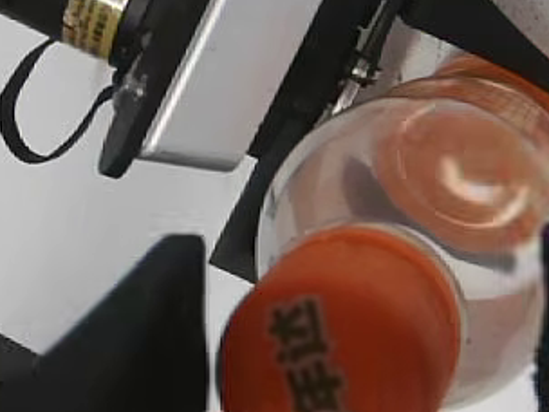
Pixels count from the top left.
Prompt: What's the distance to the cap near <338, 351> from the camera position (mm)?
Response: Depth: 100 millimetres.

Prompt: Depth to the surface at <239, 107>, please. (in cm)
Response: About 18.8 centimetres.

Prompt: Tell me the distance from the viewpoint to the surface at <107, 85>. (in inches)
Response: Maybe 14.9 inches.

